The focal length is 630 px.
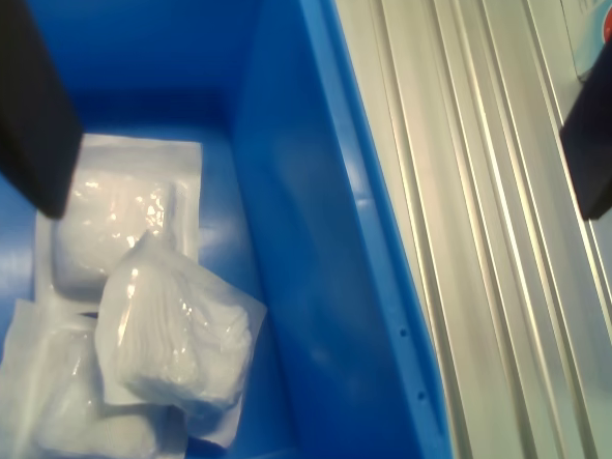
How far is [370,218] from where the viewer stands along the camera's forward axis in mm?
215

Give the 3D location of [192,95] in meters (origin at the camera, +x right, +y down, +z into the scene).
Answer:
(-0.061, -0.071, 0.337)

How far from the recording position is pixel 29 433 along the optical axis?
25.0 centimetres

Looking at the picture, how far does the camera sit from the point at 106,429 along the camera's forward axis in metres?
0.25

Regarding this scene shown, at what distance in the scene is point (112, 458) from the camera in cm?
24.8

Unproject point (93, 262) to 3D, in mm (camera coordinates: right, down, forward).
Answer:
(-90, 14, 268)

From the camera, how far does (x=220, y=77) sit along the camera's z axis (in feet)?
1.07

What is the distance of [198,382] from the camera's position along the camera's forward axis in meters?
0.25

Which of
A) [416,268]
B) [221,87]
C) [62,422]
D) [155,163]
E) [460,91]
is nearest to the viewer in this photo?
[62,422]

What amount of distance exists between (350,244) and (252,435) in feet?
0.41

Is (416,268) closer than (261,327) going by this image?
No

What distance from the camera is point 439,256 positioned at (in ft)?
1.21

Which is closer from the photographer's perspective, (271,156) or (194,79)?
(271,156)

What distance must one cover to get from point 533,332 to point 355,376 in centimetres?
18.1

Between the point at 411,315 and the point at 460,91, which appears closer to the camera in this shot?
the point at 411,315

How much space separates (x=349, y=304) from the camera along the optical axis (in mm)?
230

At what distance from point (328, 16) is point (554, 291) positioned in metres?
0.24

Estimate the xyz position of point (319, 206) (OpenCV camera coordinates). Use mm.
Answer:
(5, -9, 242)

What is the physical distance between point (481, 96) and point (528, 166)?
5.5cm

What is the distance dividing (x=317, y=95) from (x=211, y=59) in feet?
0.33

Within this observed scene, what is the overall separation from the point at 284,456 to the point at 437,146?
20.5 cm

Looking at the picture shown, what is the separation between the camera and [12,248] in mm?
286

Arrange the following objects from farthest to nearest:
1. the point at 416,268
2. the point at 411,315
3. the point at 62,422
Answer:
the point at 416,268, the point at 62,422, the point at 411,315
